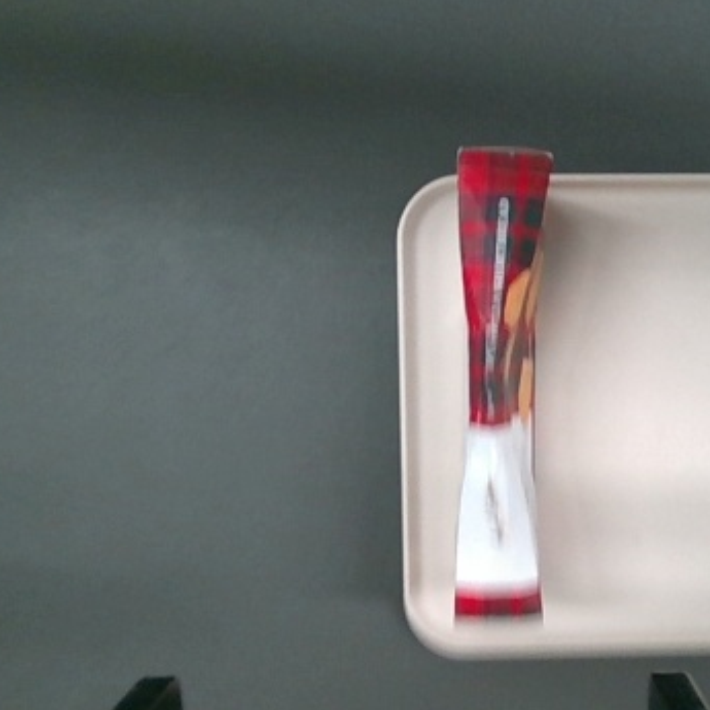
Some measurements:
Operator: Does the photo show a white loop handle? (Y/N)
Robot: N
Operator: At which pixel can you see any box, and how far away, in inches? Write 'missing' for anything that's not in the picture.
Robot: (499, 385), 14 in
